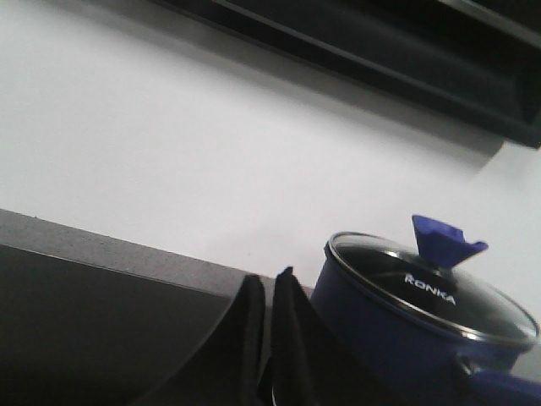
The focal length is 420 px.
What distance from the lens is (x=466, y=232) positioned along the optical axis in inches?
25.53

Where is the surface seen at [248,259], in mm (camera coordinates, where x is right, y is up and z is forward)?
(-34, -107, 609)

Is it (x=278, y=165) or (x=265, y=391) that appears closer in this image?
(x=265, y=391)

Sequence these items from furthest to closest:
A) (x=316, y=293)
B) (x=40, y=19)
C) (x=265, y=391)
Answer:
(x=40, y=19), (x=316, y=293), (x=265, y=391)

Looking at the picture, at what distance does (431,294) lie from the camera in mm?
290

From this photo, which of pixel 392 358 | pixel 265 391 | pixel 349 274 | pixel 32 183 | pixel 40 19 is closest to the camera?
pixel 265 391

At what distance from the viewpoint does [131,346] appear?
37.7cm

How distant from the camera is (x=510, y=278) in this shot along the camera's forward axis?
68.1cm

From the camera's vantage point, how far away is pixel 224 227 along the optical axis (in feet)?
1.934

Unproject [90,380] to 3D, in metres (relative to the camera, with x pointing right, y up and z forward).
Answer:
(-0.140, -0.150, 0.326)

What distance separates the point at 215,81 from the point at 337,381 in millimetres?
509

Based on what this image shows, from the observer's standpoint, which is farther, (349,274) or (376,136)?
(376,136)

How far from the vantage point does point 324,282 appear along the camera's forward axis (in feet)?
1.117

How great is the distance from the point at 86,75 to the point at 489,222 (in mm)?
609

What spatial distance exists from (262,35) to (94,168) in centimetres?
27.2

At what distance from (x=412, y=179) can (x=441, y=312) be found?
365mm

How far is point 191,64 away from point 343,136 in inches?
8.87

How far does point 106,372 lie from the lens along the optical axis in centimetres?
33.9

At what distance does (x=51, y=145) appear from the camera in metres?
0.524

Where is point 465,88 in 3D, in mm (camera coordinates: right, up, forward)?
(253, 127, 546)

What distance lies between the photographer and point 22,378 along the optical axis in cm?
30.7

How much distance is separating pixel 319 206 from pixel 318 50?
0.223m

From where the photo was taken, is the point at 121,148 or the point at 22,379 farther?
the point at 121,148
